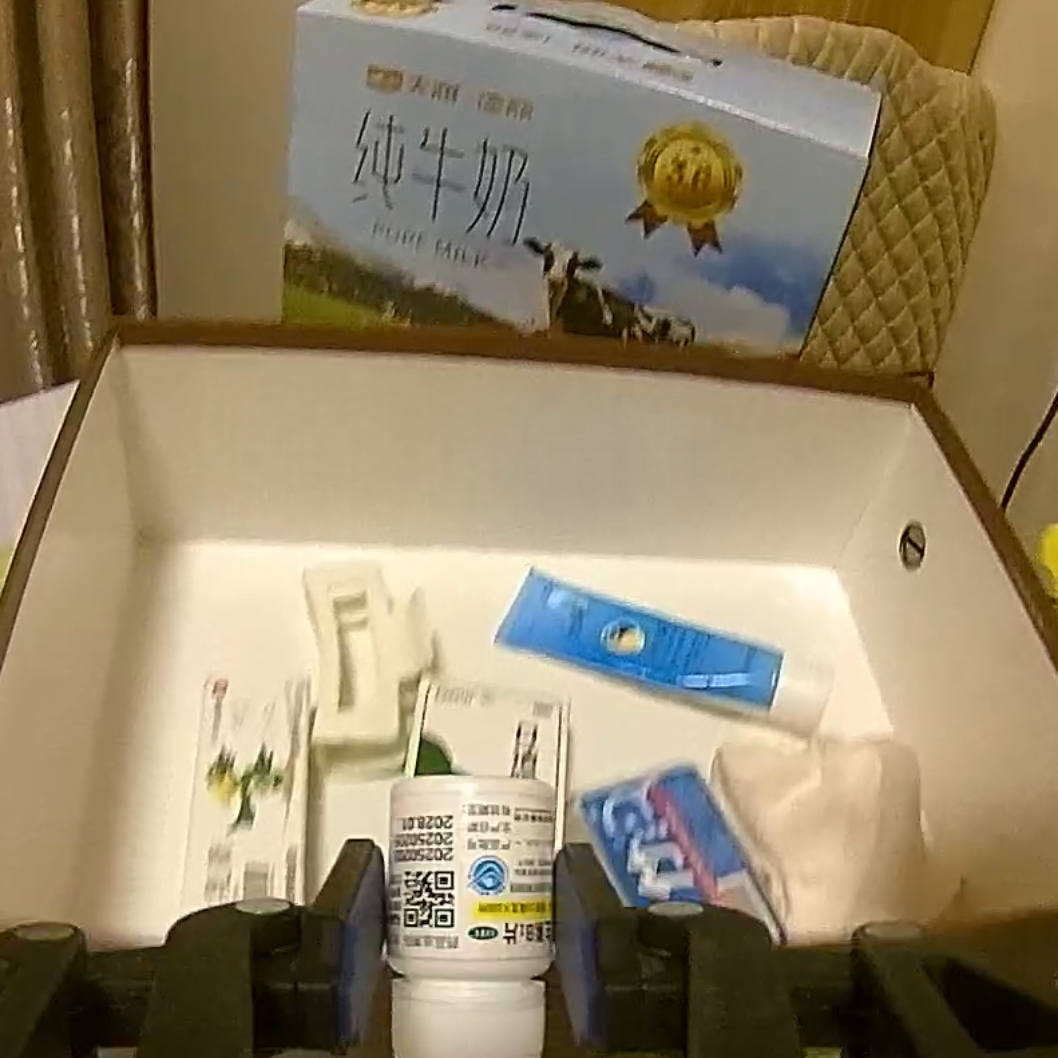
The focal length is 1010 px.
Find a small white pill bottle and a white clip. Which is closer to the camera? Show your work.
Small white pill bottle: pixel (471, 844), depth: about 14.6 cm
White clip: pixel (375, 645), depth: about 37.8 cm
Compare the depths: 14.6 < 37.8
Answer: small white pill bottle
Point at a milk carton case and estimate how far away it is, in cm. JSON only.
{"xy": [500, 155], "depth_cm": 41.6}
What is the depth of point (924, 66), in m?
0.62
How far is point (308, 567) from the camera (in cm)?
39.5
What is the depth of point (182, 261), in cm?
116.1
